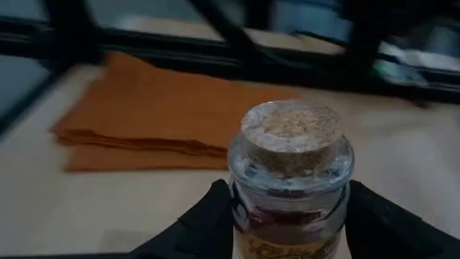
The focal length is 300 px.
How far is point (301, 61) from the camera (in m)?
0.406
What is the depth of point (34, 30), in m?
0.377
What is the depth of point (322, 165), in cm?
7.8
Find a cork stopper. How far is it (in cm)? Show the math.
Position in the image: (292, 136)
Endpoints: (245, 138), (340, 138)
Size in the image = 340 − 245 = 95 px
True size ≈ 2.5 cm
Distance from the camera = focal length × true size ÷ size in the image = 300 × 2.5 ÷ 95 = 7.9 cm
